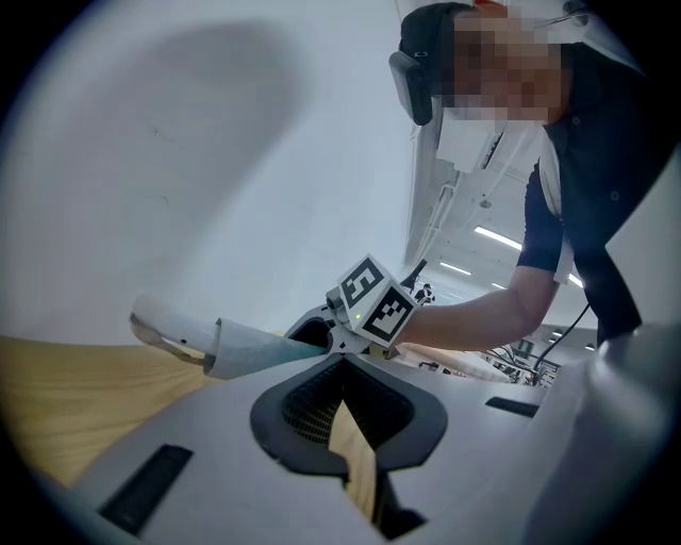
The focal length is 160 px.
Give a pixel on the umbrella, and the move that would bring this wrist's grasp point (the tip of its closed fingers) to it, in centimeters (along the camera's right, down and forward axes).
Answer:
[250, 346], offset (-9.1, 1.6, 2.0)

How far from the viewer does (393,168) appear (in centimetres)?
81.2

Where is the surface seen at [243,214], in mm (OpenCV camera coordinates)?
(-149, -89, 217)

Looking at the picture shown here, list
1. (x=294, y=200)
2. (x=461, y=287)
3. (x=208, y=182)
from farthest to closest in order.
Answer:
(x=461, y=287) → (x=294, y=200) → (x=208, y=182)

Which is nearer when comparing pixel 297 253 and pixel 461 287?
pixel 297 253

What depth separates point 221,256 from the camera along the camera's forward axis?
8.20 inches

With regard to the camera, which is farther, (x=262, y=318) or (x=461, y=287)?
(x=461, y=287)

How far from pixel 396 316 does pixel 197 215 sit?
0.878ft

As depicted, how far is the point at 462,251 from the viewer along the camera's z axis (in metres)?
5.038

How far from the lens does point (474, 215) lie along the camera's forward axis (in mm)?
3285

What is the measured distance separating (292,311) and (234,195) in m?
0.322

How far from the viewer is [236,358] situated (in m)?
0.116

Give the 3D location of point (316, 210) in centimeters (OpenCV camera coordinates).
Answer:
(-5.7, -15.1, 37.3)

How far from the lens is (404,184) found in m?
1.260

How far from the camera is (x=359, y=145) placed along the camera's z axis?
425mm

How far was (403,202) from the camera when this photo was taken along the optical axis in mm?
1517

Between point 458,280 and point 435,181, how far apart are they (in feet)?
16.098

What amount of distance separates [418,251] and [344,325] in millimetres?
5561
